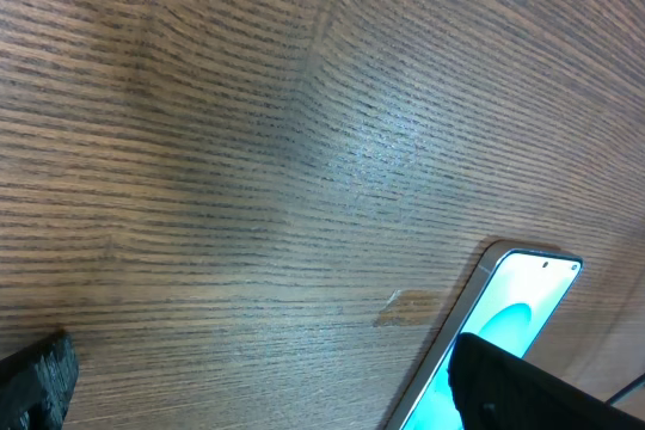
(1) Could you work out how far sideways the hand has to go to line up with the phone? Roughly is fine. Write numbers in words.
Solution: One hundred twelve millimetres right
(2) How far must I push the gripper forward so the fingertips line up with the phone? Roughly is fine. Write numbers in words.
Solution: Sixty-seven millimetres
